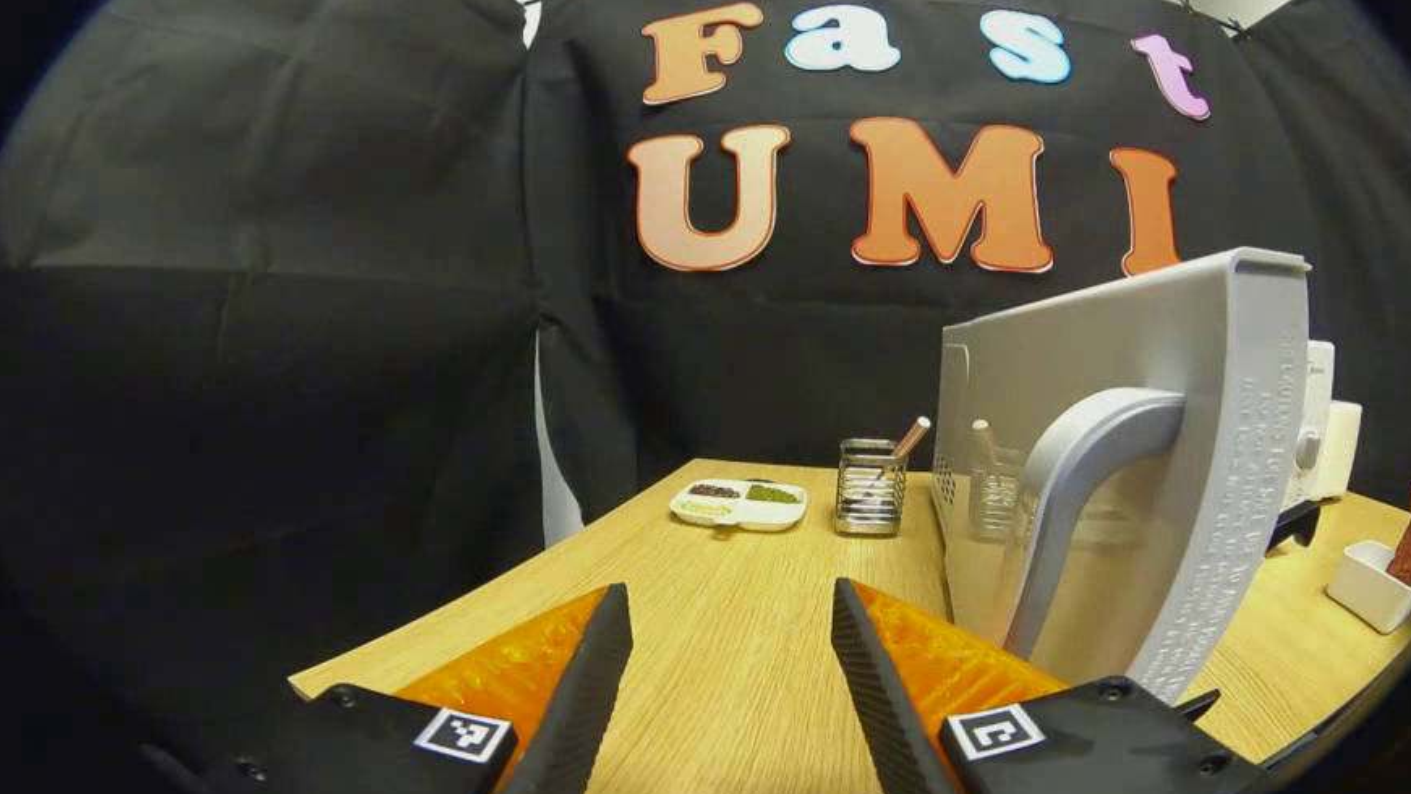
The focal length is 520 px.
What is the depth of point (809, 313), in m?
0.92
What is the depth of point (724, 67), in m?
0.90
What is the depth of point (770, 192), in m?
0.90
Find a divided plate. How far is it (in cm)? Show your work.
Location: (737, 503)
Edge pixels: (670, 502), (807, 507)
Size in pixels = √((807 - 670)² + (507 - 502)²) = 137 px
Real size ≈ 17.1 cm
Depth = focal length · real size / size in pixels = 520 · 17.1 / 137 = 64.9 cm
